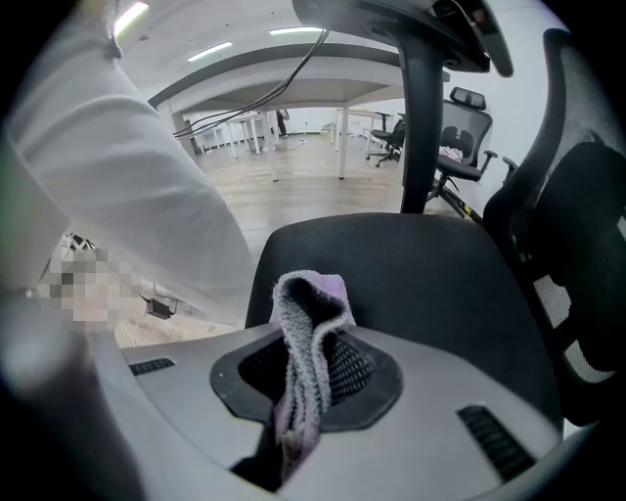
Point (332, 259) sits 6.0 inches from the camera.
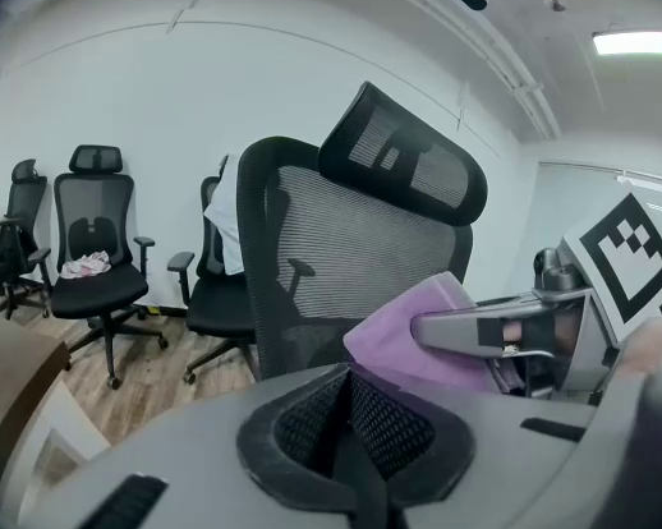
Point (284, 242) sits 9.9 inches from the camera.
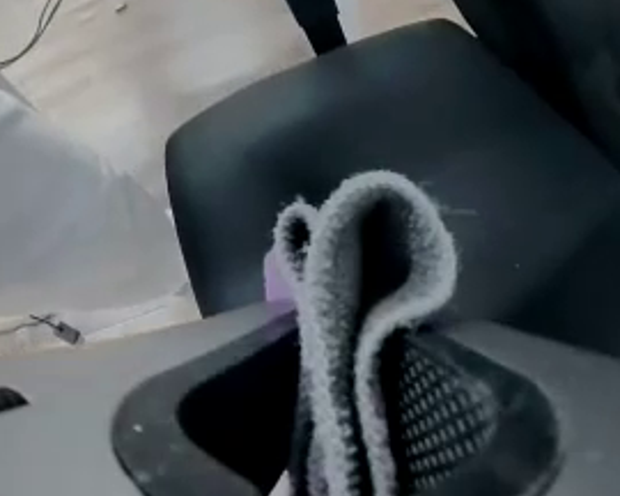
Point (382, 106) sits 13.8 inches from the camera.
